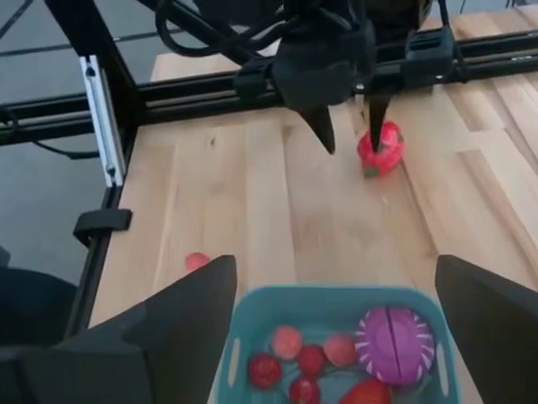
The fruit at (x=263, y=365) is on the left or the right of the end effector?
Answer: Left.
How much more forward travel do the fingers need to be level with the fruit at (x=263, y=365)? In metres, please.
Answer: 0.123 metres.
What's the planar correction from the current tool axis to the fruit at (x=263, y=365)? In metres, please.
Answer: Left: 0.045 metres and down: 0.160 metres.
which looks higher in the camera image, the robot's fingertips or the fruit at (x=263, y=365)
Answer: The robot's fingertips.
